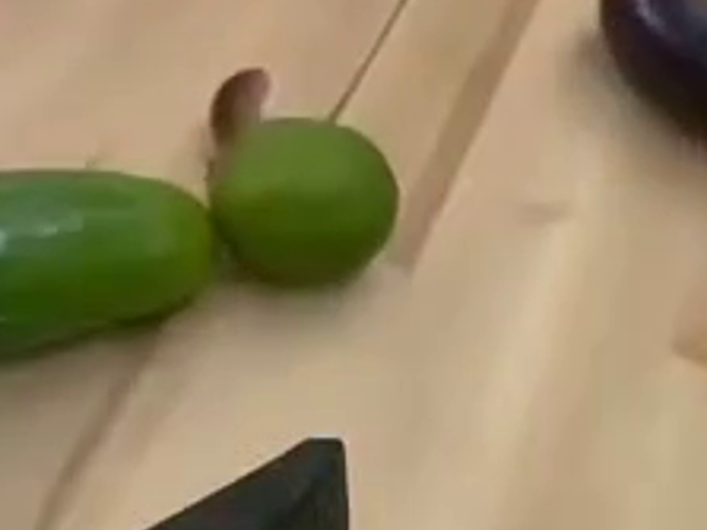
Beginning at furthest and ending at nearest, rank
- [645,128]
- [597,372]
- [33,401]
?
[645,128], [597,372], [33,401]

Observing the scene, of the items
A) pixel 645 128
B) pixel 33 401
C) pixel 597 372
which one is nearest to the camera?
pixel 33 401

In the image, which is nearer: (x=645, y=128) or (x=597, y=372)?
(x=597, y=372)

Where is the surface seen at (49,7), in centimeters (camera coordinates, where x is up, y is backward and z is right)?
(8.2, -35.5, -9.5)

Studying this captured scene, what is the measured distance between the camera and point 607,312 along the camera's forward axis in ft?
1.073

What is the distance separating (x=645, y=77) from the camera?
1.208 feet

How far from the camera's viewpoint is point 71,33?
35.1 cm

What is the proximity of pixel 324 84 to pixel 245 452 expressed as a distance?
0.134m

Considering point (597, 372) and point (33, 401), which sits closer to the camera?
point (33, 401)

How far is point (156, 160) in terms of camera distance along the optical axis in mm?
331

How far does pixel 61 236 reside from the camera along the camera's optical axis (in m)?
0.274

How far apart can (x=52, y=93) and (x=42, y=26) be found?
0.027 m

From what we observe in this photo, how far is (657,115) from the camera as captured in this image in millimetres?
377

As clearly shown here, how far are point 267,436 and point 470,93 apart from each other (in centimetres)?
14.8

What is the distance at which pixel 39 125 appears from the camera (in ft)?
1.085

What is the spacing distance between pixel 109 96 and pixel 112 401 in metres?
0.103

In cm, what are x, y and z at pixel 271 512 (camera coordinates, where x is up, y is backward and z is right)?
(-2.1, -8.7, -0.6)

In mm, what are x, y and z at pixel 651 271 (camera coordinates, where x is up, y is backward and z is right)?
(-2, -339, 101)

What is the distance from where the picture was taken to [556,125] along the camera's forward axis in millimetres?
366

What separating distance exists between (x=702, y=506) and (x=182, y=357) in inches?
6.23

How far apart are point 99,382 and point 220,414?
3.2 cm

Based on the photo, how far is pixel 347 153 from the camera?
0.972ft
